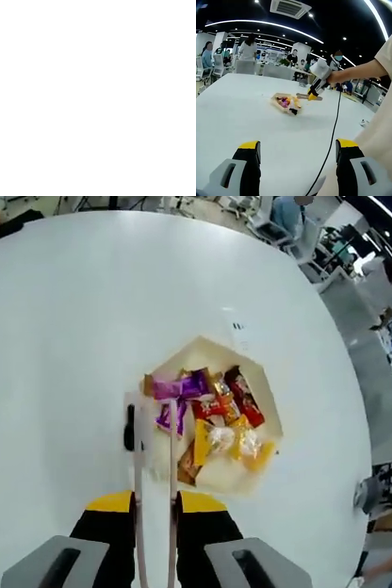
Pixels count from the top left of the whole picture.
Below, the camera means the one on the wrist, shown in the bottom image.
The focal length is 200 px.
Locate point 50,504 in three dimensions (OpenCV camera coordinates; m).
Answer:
(-0.160, 0.132, 0.156)

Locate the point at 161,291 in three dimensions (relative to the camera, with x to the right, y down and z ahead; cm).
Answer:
(-5.3, -17.4, 31.1)

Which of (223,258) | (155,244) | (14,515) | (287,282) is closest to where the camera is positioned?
(14,515)

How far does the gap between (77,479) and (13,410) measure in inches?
4.72

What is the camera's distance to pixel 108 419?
21.6 centimetres

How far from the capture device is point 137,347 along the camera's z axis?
260 millimetres

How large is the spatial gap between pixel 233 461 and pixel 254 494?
74mm

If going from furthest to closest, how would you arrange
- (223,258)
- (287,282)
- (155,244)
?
(287,282) → (223,258) → (155,244)

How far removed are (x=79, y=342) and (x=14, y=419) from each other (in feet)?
0.44

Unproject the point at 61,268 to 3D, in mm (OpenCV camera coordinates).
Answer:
(-230, -235, 251)

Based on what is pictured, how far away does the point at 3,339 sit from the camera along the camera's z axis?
0.586 ft

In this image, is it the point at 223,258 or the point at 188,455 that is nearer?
the point at 188,455

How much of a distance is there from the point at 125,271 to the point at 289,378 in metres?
0.37

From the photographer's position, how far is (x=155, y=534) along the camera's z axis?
0.20 m

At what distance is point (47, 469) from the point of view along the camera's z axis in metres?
0.17

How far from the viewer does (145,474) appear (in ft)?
0.70

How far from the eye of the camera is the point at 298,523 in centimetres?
28.8

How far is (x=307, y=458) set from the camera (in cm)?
33.6

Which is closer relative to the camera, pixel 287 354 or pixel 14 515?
pixel 14 515

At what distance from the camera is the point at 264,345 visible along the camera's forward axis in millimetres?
368

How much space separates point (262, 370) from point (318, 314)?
1.633 ft

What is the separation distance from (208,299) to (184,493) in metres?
0.34

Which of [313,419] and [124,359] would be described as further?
[313,419]
